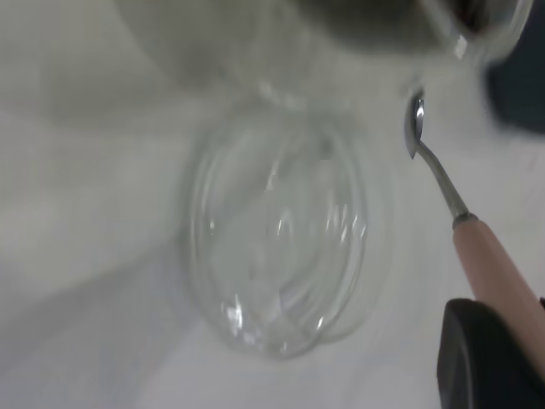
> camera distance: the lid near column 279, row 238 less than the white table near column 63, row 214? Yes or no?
no
